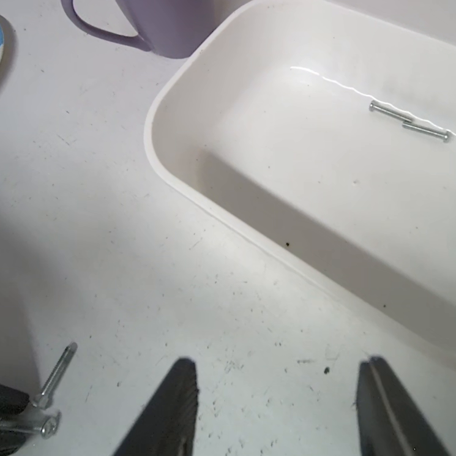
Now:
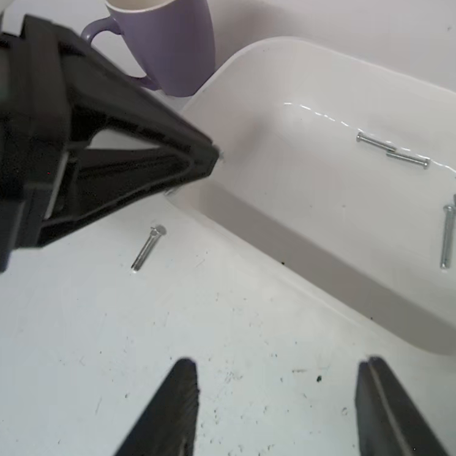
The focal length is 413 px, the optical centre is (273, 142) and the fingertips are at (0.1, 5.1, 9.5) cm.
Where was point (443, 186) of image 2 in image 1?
out of view
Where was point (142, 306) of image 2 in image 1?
[134, 287]
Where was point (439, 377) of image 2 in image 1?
out of view
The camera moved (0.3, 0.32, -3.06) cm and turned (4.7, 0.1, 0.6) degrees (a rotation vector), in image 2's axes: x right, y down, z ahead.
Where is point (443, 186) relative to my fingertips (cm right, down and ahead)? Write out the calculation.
Same point in image 1: out of view, so can't triangulate
Depth by eye ~ 30.9 cm
Right of the camera ~ 12.7 cm
Down from the camera ~ 3.1 cm
From the fingertips = (right, down, depth) - fingertips = (12.7, 3.1, 30.9) - (0.1, 5.1, 9.5) = (12.6, -2.0, 21.4) cm
Is that point where the fingertips would close? no
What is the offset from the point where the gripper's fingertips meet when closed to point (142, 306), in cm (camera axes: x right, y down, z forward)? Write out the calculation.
Same point in image 1: (134, 287)
Lens distortion: small, but non-square pixels can throw off triangulation
Depth by eye ~ 28.9 cm
Right of the camera ~ -9.2 cm
Down from the camera ~ 10.7 cm
From the fingertips = (right, down, depth) - fingertips = (-9.2, 10.7, 28.9) - (0.1, 5.1, 9.5) = (-9.3, 5.6, 19.4) cm
Is that point where the fingertips would close? no
